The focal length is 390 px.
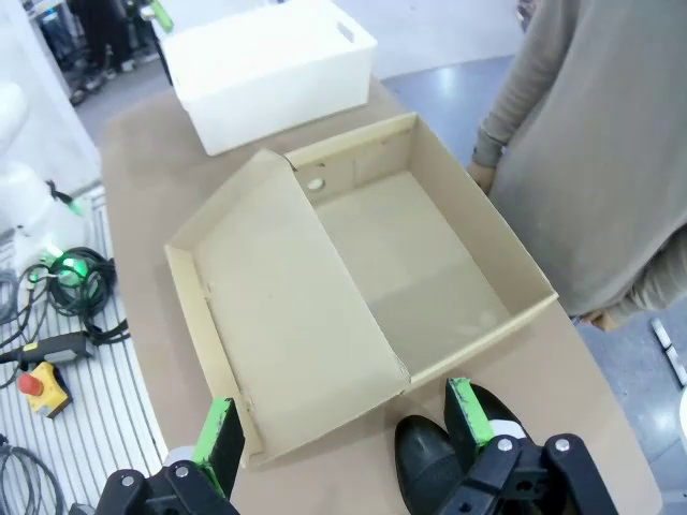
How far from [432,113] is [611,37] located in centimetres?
186.8

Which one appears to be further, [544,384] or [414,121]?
[414,121]

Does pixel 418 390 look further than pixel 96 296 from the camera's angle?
No

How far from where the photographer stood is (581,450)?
0.276ft

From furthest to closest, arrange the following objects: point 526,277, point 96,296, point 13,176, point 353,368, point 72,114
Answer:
1. point 72,114
2. point 96,296
3. point 13,176
4. point 526,277
5. point 353,368

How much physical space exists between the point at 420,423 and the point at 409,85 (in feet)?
7.329

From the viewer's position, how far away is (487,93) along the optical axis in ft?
7.253

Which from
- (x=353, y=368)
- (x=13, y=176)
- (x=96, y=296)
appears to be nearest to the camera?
(x=353, y=368)

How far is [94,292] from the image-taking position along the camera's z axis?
0.680 metres

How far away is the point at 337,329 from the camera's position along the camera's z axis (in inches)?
16.63

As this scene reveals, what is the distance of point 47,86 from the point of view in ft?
3.979

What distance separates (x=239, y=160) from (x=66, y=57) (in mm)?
3994

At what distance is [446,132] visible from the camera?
203.1 cm

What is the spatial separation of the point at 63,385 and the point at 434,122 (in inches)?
82.00

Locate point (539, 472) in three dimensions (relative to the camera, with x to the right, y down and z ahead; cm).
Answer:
(5.2, 5.4, 8.5)

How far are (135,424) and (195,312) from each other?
0.278 metres

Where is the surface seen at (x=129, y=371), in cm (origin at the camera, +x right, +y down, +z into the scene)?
(-39.1, 19.1, 62.6)

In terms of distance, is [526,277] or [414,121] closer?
[526,277]

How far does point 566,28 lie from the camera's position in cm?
43.8

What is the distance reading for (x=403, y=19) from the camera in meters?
2.213

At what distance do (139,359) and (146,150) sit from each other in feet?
1.380

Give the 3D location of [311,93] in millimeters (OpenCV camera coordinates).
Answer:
(-56, -309, 650)

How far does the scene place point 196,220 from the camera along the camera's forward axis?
53.6 centimetres
